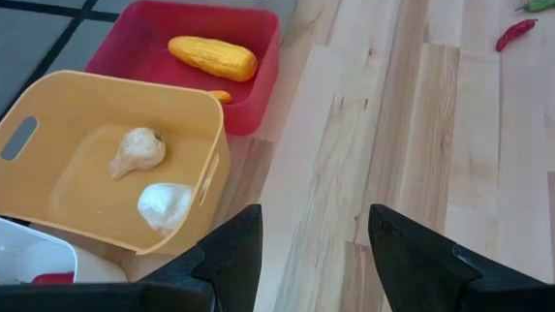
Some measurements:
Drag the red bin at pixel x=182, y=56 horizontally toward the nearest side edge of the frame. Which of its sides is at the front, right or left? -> Left.
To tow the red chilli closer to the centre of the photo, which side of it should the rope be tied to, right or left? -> Left.
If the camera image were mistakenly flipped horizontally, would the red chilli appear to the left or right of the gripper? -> Left.
